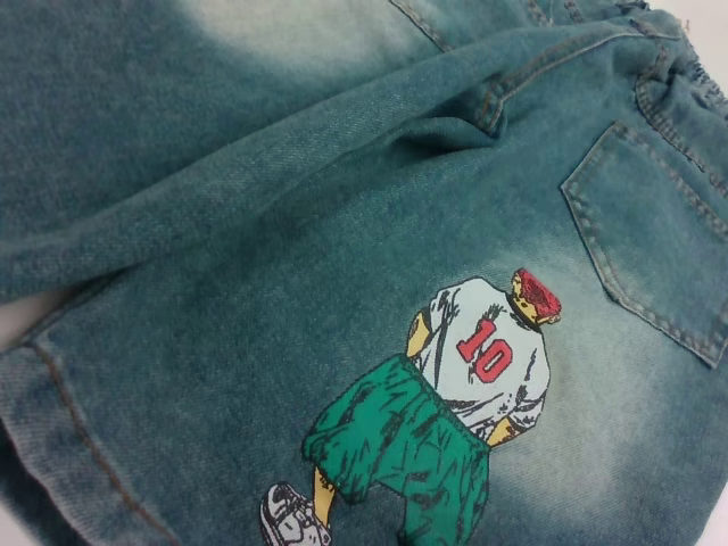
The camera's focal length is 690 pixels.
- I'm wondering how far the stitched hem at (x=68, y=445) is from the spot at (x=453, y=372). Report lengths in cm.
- 13.5 cm
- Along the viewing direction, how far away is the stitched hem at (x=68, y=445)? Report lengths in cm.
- 17.0 cm
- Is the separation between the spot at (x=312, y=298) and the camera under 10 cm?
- no
